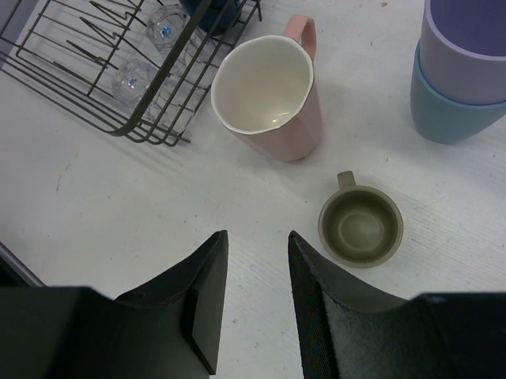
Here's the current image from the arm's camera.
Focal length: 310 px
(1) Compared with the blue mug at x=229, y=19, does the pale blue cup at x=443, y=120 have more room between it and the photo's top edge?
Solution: yes
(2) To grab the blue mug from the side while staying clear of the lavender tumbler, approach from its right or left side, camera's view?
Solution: left
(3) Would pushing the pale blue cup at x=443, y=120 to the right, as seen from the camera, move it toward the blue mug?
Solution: no
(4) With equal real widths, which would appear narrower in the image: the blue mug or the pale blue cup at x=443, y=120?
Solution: the blue mug
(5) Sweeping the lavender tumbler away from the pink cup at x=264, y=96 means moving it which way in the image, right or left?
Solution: right
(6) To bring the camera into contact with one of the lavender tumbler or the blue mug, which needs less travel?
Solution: the lavender tumbler
